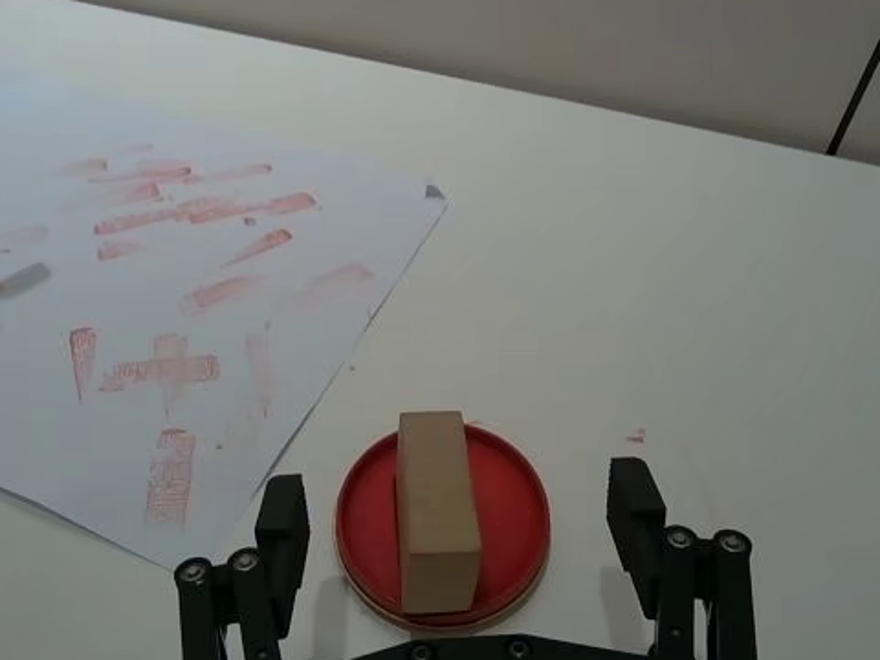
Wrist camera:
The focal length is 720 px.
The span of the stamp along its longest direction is 2.1 inches.
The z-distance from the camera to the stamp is 7.1 inches.
